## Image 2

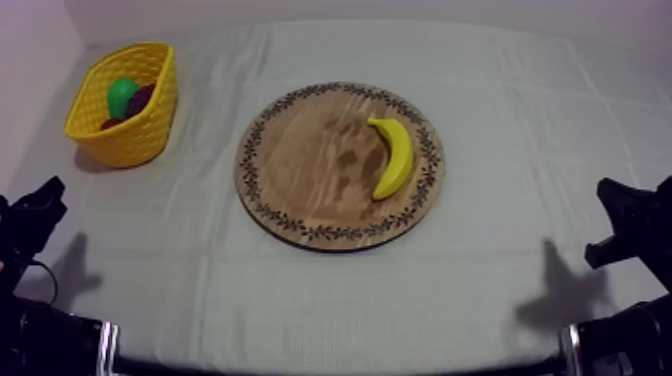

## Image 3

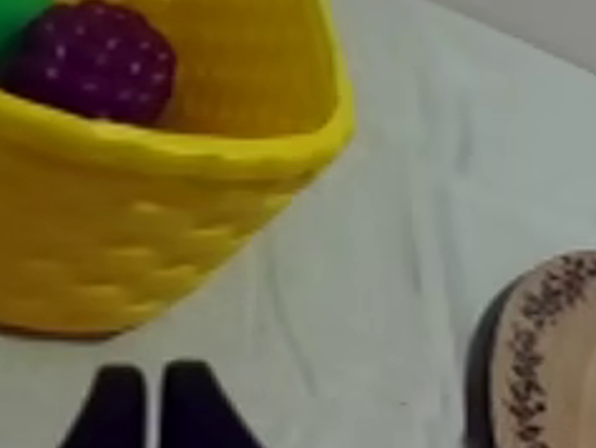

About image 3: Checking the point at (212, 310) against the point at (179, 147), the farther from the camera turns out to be the point at (212, 310).
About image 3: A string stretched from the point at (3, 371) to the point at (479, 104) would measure 36.7 cm.
